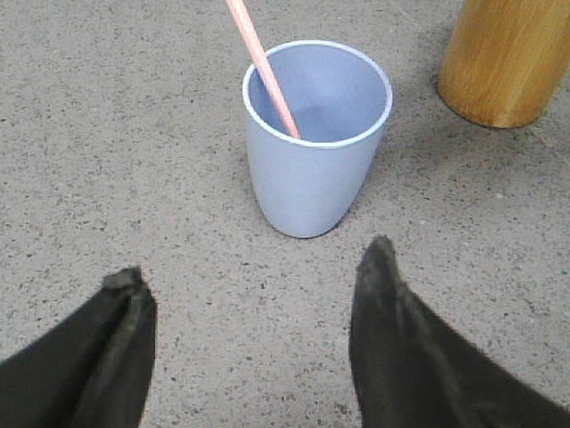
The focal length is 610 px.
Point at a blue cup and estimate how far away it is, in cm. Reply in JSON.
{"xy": [336, 90], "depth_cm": 36.0}
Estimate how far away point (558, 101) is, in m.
0.469
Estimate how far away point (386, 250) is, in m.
0.114
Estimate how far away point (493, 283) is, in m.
0.370
